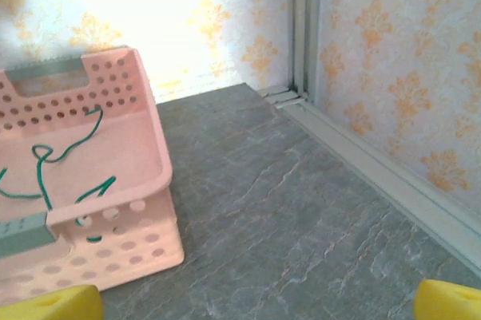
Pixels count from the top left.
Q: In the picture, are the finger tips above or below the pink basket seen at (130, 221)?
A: Below.
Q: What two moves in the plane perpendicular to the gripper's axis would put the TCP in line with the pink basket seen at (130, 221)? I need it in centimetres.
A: 7.0 centimetres left / 2.4 centimetres down.
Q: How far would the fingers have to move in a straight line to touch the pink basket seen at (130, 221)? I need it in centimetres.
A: Roughly 10.6 centimetres.
